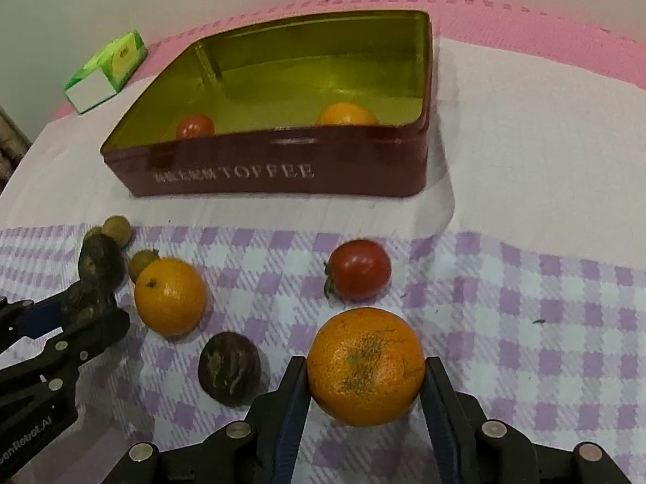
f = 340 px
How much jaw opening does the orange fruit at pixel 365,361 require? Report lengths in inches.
Approx. 1.5 in.
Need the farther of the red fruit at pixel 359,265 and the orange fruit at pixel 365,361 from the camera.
The red fruit.
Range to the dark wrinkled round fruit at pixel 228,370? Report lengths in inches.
Approx. 5.2 in.
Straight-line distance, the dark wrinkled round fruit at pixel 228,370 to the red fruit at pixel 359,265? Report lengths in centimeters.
Approx. 7.3 cm.
